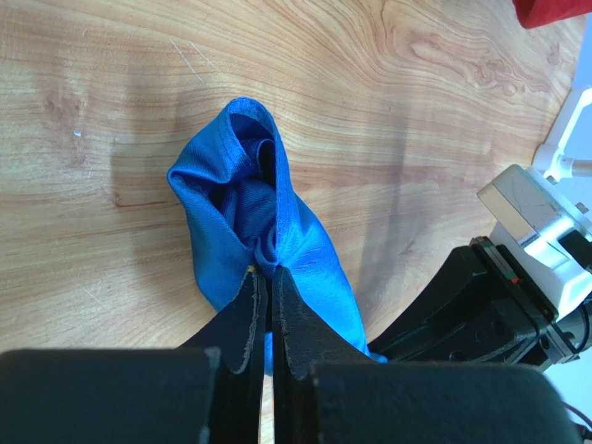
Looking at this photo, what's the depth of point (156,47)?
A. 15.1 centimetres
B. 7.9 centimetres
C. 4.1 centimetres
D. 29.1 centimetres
A
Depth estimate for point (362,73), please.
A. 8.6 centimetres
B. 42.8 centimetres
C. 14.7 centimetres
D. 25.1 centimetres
D
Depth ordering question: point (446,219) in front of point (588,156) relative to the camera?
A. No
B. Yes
B
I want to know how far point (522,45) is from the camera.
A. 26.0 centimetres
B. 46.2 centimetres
B
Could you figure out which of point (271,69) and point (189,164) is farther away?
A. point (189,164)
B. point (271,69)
B
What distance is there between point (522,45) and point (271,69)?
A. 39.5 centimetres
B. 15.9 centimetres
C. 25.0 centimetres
A
